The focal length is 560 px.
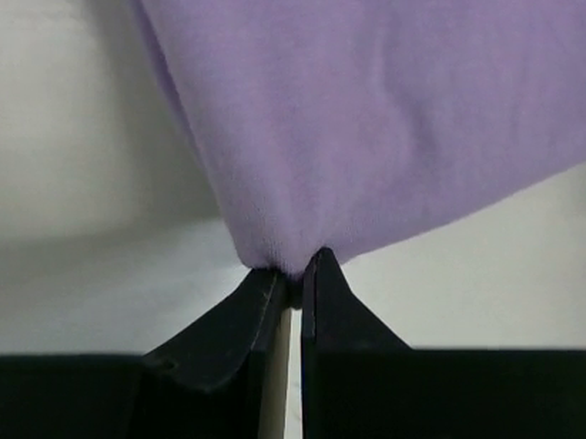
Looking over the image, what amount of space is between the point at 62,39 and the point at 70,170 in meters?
0.033

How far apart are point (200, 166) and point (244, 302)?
0.066 metres

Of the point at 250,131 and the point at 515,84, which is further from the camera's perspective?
the point at 515,84

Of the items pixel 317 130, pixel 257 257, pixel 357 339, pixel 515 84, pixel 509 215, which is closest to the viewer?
pixel 357 339

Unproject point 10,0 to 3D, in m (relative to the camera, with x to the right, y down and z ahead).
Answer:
(-0.066, -0.051, 0.131)

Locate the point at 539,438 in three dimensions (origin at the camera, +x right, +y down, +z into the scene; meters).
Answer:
(0.014, 0.013, 0.032)

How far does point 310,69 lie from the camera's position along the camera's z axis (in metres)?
0.157

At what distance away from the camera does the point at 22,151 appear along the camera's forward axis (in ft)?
0.462

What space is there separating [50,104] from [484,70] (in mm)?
132

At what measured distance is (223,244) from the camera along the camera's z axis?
0.171 meters

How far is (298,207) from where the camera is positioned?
0.149m

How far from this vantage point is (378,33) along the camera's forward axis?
0.166 meters

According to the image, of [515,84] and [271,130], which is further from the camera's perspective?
[515,84]

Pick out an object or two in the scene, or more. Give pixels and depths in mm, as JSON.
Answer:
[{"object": "cloth", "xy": [402, 49], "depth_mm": 170}]

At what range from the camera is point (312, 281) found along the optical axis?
118mm

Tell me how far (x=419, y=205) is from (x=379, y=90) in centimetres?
3.8

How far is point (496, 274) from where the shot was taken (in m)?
0.230

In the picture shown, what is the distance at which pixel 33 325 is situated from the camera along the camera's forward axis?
0.153 meters
